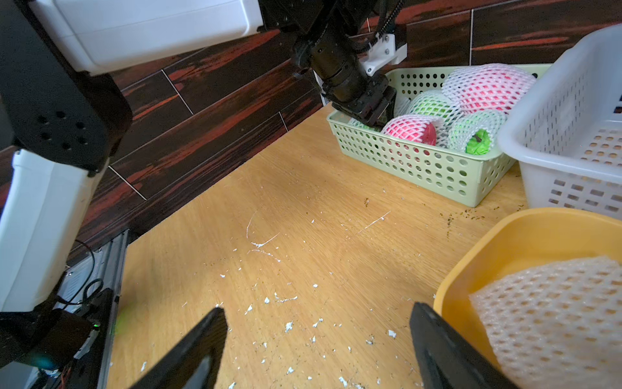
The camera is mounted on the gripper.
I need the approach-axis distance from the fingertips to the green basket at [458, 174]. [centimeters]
18.5 centimeters
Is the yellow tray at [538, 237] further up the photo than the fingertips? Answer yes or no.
Yes
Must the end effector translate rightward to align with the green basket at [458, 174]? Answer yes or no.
Yes
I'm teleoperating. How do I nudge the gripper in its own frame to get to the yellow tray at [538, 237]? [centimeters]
Right by 19.7 centimeters, down by 3.1 centimeters, forward by 9.5 centimeters
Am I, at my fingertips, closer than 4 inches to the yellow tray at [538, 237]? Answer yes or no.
No
